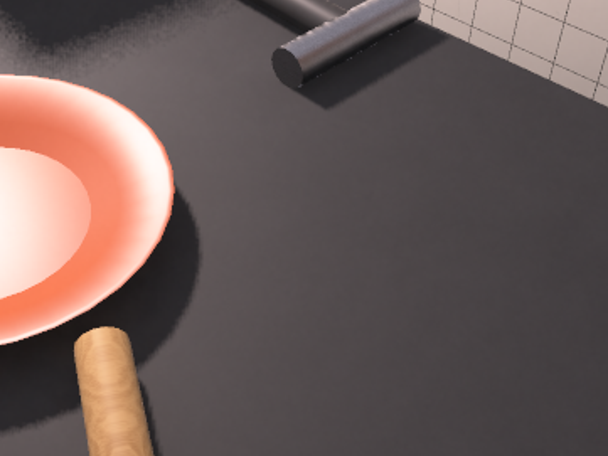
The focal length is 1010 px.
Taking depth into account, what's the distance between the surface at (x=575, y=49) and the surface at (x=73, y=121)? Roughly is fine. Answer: 552 millimetres
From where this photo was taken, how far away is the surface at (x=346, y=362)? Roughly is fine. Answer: 468 millimetres
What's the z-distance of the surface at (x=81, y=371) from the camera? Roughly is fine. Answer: 432 millimetres
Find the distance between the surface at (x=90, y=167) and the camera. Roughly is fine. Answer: 543 millimetres
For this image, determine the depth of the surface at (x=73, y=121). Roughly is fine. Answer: 560 millimetres
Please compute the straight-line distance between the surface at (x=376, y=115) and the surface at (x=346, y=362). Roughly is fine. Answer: 186 millimetres
